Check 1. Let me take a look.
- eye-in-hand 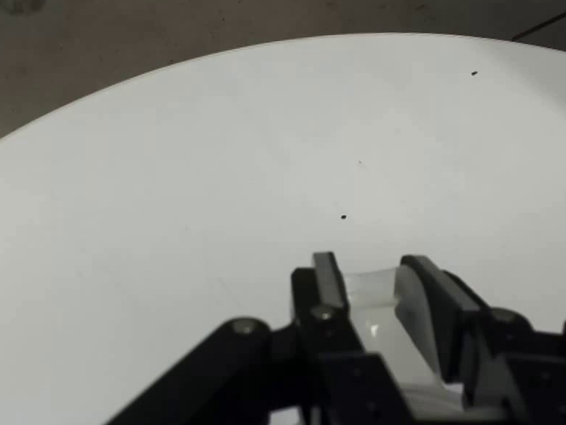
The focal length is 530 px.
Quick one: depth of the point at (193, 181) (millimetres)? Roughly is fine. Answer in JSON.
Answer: {"answer_mm": 339}
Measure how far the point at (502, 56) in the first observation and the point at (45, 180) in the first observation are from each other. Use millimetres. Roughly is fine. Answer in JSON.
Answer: {"answer_mm": 308}
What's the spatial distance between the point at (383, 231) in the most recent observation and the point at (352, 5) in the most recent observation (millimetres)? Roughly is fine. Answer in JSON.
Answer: {"answer_mm": 995}
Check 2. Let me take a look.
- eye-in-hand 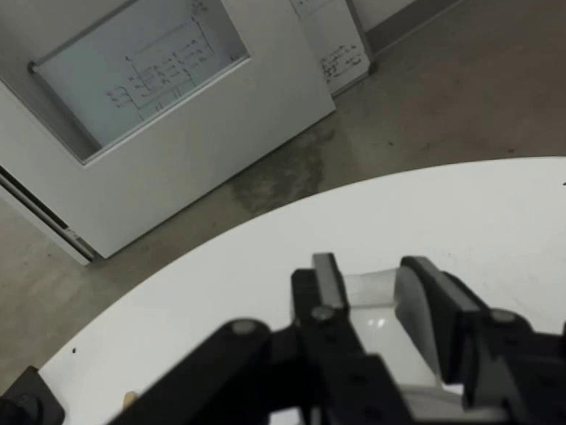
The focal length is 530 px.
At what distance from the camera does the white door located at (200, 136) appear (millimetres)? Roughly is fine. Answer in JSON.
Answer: {"answer_mm": 1700}
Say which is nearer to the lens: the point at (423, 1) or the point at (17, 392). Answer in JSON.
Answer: {"answer": "point at (17, 392)"}
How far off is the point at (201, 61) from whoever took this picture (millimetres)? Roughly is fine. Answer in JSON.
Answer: {"answer_mm": 1691}
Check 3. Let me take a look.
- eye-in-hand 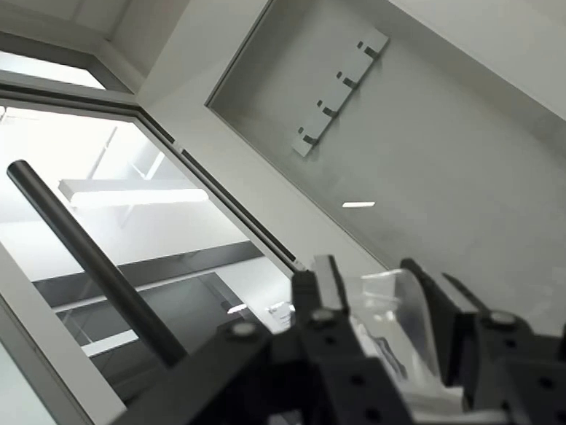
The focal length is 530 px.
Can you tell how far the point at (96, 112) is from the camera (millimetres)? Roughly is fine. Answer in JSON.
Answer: {"answer_mm": 1964}
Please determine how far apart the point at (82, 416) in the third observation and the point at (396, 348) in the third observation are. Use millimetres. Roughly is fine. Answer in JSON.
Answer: {"answer_mm": 1179}
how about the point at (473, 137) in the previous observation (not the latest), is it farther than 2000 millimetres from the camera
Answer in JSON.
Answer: {"answer": false}
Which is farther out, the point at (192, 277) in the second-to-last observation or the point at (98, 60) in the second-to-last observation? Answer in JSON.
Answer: {"answer": "point at (98, 60) in the second-to-last observation"}
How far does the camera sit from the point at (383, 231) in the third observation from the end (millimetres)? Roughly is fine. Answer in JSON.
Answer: {"answer_mm": 328}
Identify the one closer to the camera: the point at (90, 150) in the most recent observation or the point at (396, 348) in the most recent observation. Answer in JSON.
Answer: {"answer": "point at (396, 348) in the most recent observation"}
